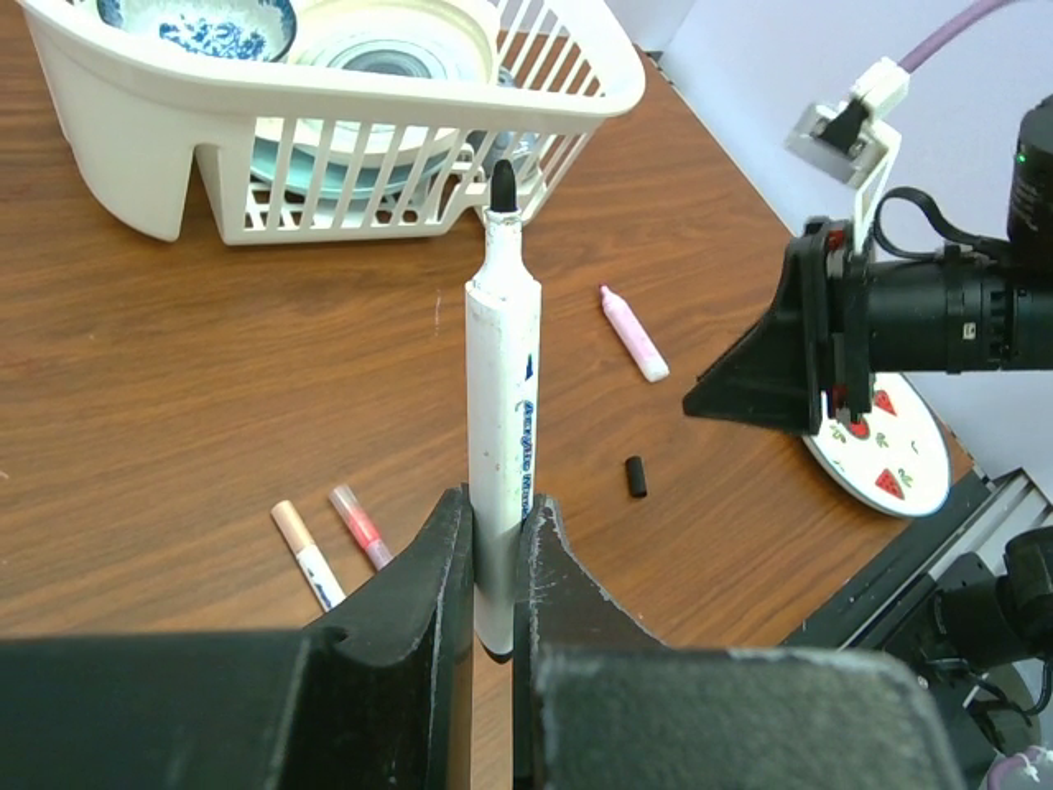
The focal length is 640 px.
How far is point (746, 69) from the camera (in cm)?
86.8
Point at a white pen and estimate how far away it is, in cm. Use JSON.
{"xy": [502, 295], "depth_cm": 10.0}
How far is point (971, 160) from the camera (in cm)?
68.9
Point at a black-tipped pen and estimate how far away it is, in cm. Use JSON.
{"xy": [502, 181], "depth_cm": 9.7}
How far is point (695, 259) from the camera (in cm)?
67.9
